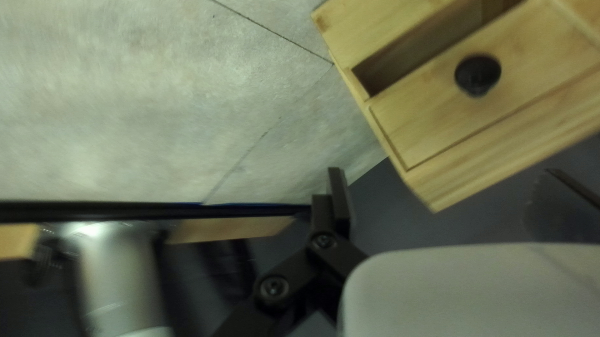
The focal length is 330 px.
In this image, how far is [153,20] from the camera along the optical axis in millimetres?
252

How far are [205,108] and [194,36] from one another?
9.2 cm

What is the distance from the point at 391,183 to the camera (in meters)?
0.668

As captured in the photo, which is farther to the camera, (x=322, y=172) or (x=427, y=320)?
(x=322, y=172)

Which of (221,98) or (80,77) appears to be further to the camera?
(221,98)

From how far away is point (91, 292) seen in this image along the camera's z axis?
0.432 m

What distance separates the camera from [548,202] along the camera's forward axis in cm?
13.9

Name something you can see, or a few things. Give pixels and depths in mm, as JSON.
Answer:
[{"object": "round black knob", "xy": [478, 75], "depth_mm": 237}]

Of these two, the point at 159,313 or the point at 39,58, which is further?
the point at 159,313

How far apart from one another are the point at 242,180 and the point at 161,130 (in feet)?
0.595

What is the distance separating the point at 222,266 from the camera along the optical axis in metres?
0.896

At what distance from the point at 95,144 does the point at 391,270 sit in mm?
353

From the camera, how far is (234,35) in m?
0.290

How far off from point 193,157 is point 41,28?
21.2 cm

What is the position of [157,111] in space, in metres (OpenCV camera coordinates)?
(-0.142, -0.058, 0.333)

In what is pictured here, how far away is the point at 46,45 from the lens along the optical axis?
0.240m

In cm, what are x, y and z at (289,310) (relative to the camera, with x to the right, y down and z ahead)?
(-0.3, 4.1, 9.5)

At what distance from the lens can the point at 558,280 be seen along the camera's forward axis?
72mm
